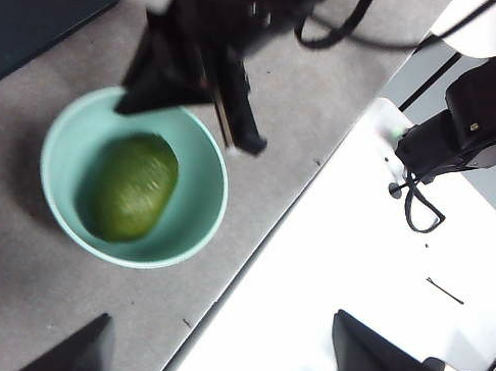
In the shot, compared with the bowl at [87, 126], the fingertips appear lower.
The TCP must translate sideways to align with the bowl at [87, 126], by 3.8 inches left.
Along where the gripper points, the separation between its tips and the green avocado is 8.2 inches.
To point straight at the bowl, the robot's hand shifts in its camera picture up.
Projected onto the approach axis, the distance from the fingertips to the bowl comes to 8.4 inches.
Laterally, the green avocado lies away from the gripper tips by 2.4 inches left.
